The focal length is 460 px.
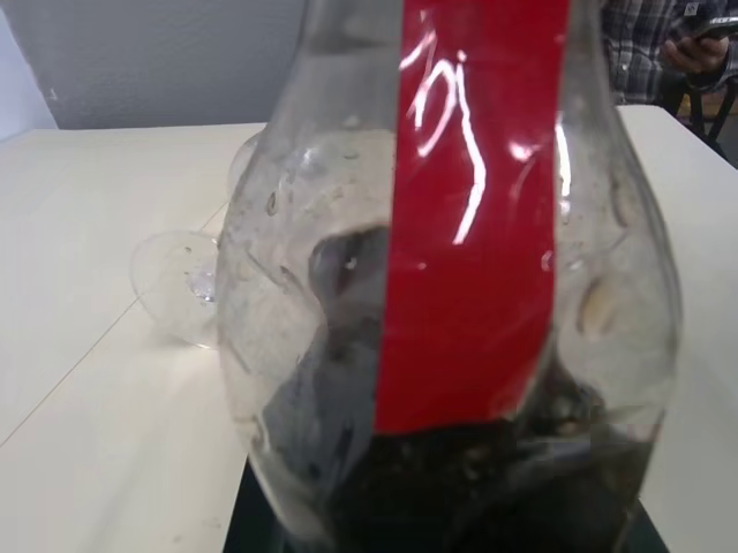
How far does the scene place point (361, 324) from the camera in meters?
0.069

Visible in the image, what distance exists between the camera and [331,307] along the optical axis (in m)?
0.079

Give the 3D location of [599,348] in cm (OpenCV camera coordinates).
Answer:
(5.9, 1.8, 11.7)

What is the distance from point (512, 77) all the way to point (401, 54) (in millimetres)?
16

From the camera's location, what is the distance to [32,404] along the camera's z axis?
0.237m

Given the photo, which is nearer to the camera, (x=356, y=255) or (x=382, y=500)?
(x=382, y=500)

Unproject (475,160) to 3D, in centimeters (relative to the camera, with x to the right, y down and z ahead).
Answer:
(1.4, -1.6, 6.2)

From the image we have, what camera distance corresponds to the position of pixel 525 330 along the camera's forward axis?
0.063 metres

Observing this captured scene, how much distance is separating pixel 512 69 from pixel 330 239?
1.74 inches

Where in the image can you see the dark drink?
(483, 491)

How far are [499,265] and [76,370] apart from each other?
0.906 ft

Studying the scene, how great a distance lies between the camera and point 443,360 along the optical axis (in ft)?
0.197

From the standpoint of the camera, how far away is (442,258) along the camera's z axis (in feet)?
0.200

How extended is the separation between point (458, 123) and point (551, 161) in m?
0.016

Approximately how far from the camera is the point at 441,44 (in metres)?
0.061

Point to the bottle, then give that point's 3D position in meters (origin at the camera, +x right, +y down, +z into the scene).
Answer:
[456,288], at (0.011, 0.001, 0.061)

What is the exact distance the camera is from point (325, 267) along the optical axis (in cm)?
8.7
